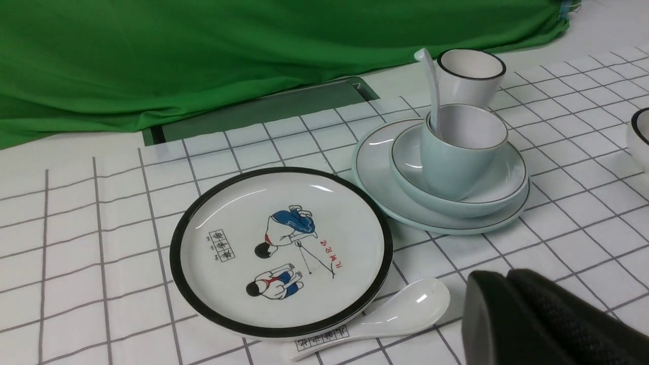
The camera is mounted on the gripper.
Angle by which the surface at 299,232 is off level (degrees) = 1
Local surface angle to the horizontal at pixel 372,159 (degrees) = 15
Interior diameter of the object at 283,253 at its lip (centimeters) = 17.4
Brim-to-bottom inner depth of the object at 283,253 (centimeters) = 1.7
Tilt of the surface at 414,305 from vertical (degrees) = 61
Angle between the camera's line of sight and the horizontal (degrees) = 42
